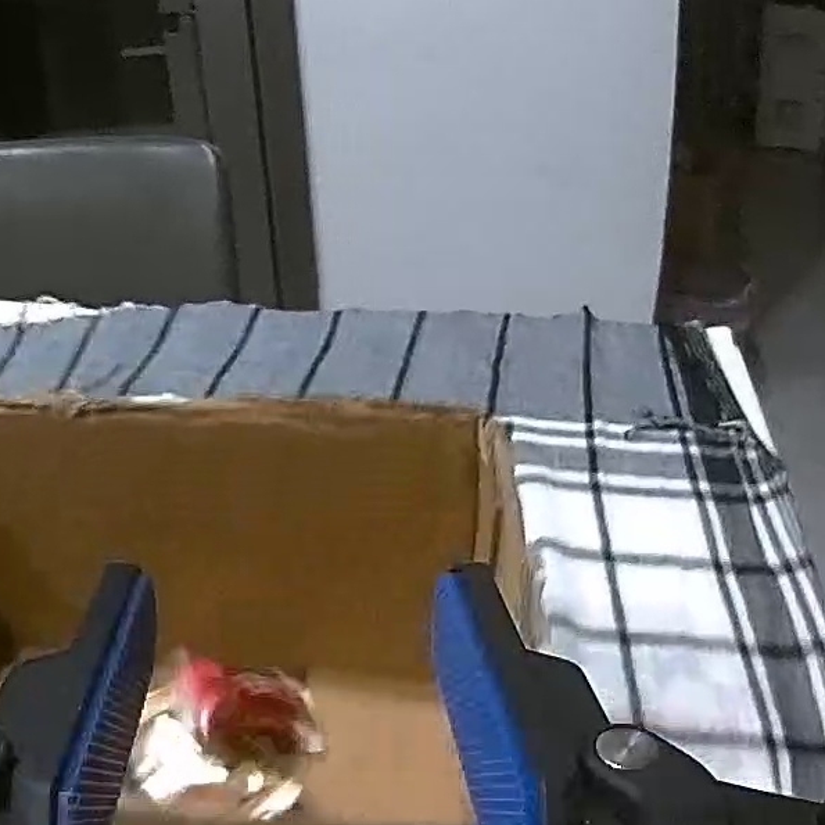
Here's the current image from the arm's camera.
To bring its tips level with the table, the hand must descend 21.3 centimetres.
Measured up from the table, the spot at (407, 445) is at 13.9 centimetres.
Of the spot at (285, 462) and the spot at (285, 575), the spot at (285, 575) is lower.
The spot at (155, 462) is 13.0 centimetres above the table.
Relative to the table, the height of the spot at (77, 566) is 7.3 centimetres.
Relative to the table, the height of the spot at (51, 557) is 7.7 centimetres.
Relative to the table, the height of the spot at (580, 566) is 0.0 centimetres.
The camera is 31.3 centimetres above the table.
